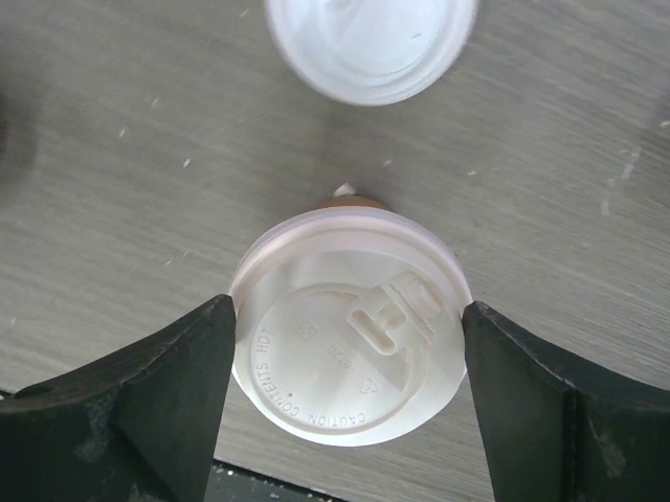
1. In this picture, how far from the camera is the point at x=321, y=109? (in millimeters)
230 millimeters.
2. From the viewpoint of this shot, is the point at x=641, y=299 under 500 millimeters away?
Yes.
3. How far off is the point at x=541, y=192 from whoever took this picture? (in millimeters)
239 millimeters.
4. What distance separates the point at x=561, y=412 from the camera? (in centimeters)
7.6 centimeters.
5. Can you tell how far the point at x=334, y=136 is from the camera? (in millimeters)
233 millimeters.
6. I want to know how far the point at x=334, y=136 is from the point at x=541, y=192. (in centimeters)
11.5 centimeters.
